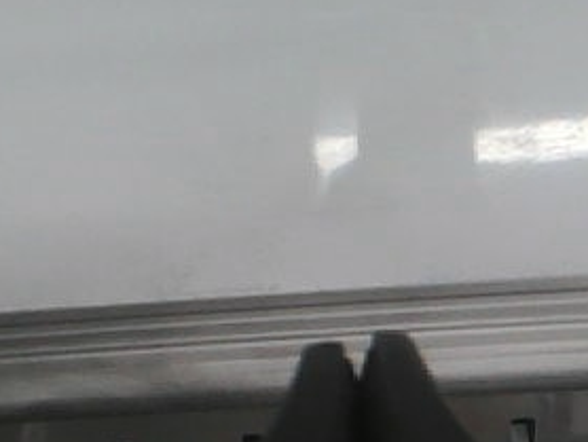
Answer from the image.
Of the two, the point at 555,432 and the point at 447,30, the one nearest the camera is the point at 447,30.
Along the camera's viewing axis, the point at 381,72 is 0.185 meters out.
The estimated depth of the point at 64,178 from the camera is 0.196 meters.
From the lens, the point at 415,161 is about 0.187 meters away.
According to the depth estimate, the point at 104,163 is 0.194 meters from the camera.
